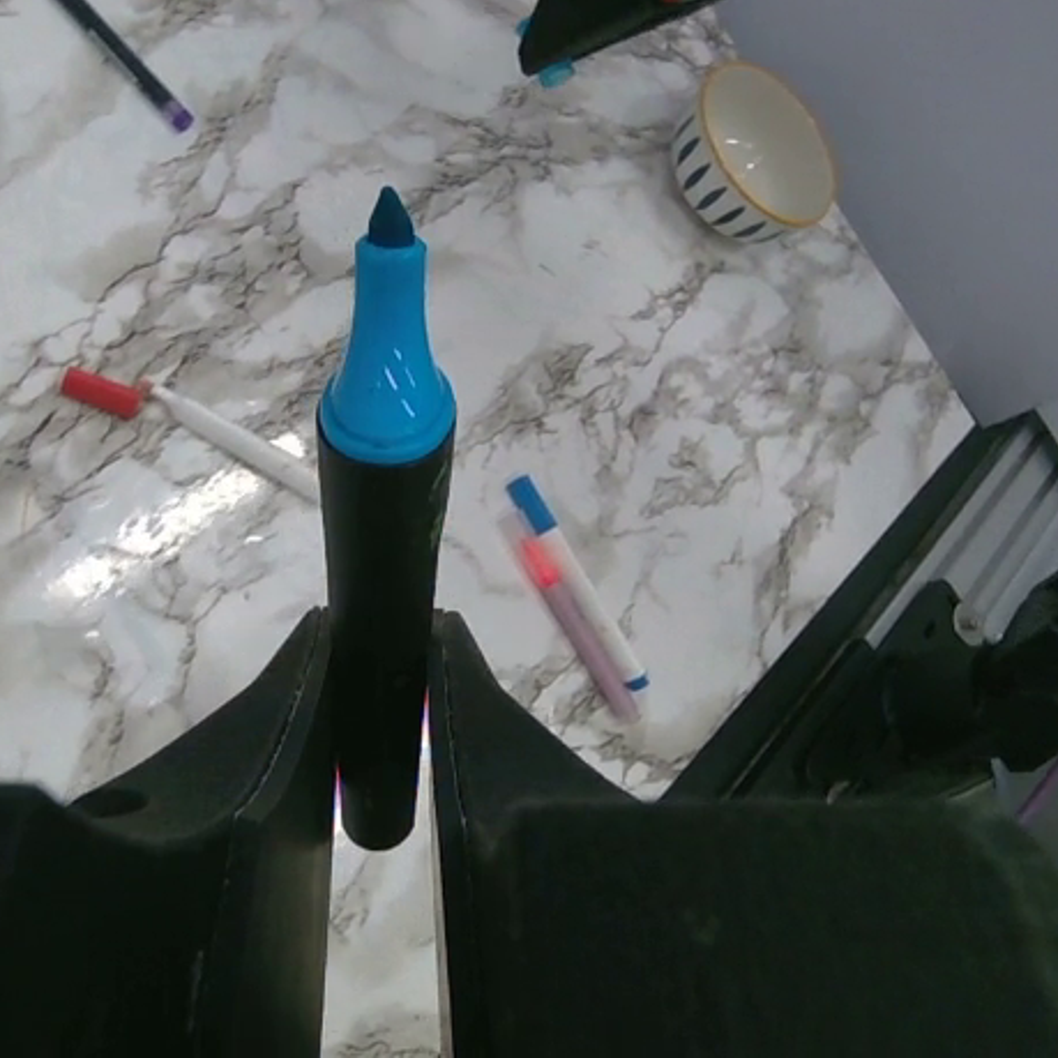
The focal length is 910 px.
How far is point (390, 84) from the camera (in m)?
0.492
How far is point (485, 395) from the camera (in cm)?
46.5
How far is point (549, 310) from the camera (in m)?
0.502
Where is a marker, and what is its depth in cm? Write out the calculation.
Pixel: (524, 494)
Edges: (516, 481), (644, 689)
Apparent size = sqrt((644 - 516)^2 + (689 - 481)^2) = 244 px
True size ≈ 12.2 cm
Depth = focal length * true size / apparent size = 910 * 12.2 / 244 = 45.5 cm
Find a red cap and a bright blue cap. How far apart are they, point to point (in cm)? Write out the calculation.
Red cap: at (121, 399), depth ≈ 36.8 cm
Bright blue cap: at (386, 411), depth ≈ 10.2 cm
Offset across the image ≈ 12.5 cm
Depth offset = 36.8 - 10.2 = 26.6 cm
Total distance = sqrt(offset across the image^2 + depth offset^2) = sqrt(12.5^2 + 26.6^2) = 29.4 cm
